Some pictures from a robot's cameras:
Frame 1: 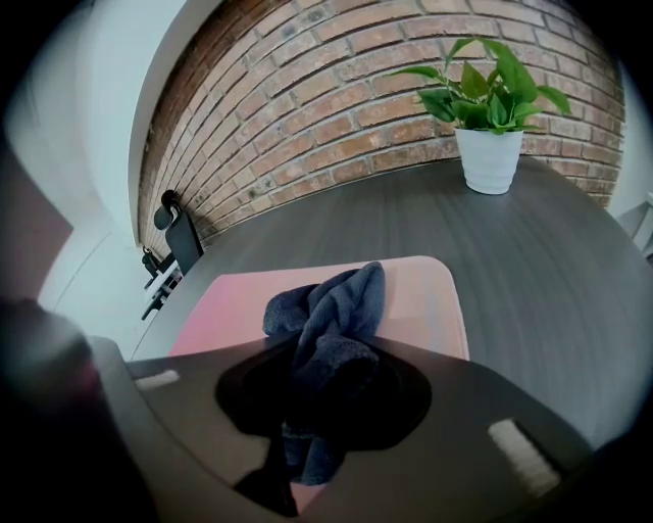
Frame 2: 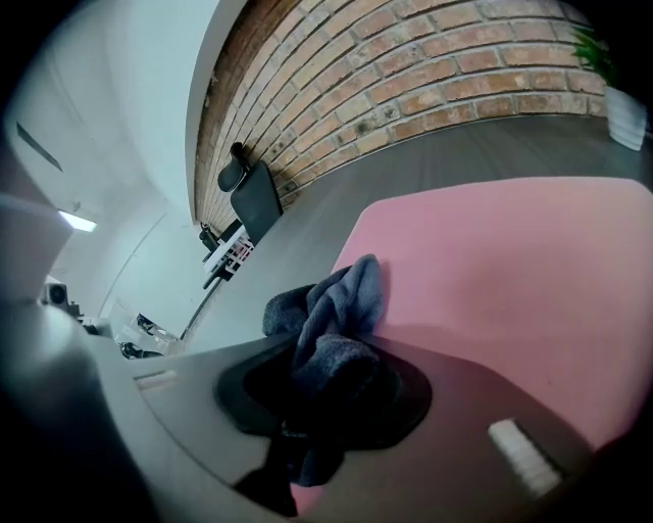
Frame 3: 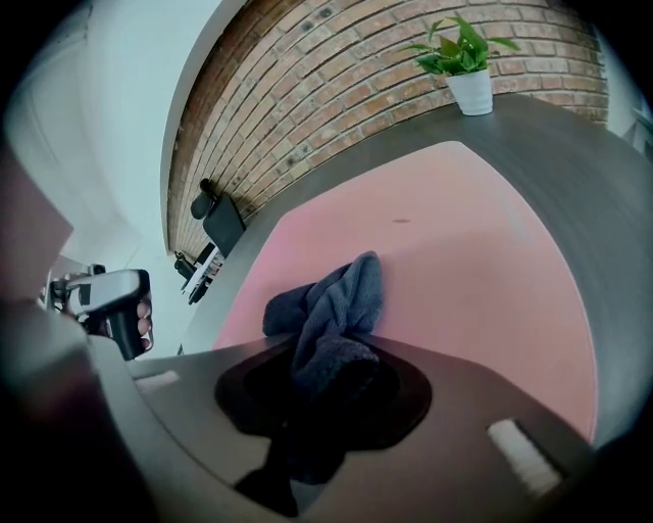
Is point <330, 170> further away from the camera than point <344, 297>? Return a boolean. true
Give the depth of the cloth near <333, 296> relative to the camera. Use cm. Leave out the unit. 11.0
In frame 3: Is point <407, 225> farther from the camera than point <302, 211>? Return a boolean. false
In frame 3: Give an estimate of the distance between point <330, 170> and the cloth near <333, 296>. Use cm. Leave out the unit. 46.6
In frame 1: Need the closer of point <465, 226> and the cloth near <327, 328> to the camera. cloth near <327, 328>
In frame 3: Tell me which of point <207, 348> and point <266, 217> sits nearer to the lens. point <207, 348>
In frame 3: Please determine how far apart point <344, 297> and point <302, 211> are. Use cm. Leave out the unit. 29.1
